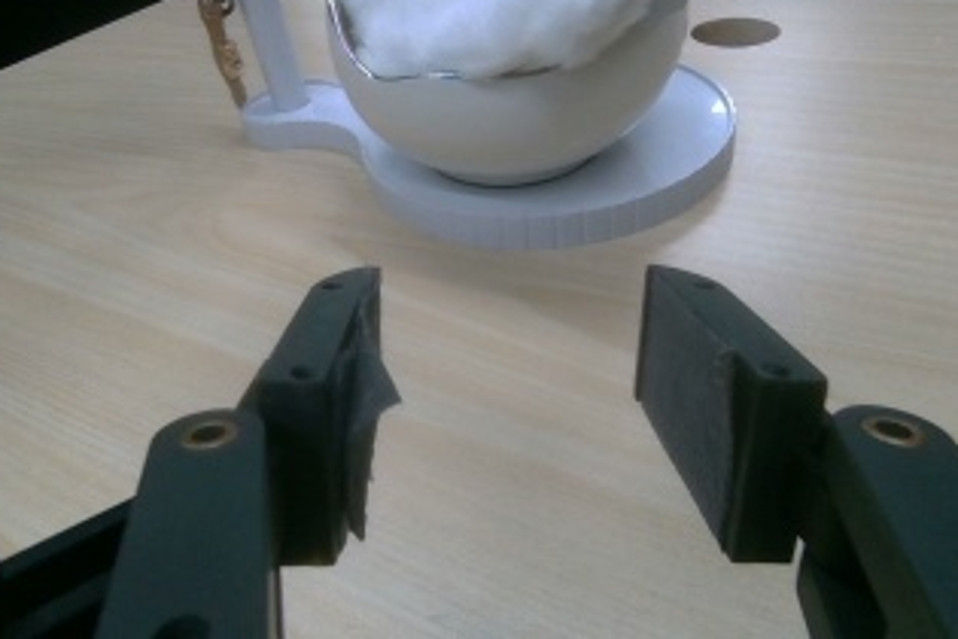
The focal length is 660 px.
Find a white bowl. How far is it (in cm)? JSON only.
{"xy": [524, 108], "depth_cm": 21.2}
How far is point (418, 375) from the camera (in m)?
0.208
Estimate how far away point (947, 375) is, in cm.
18.0
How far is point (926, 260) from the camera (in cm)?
21.6
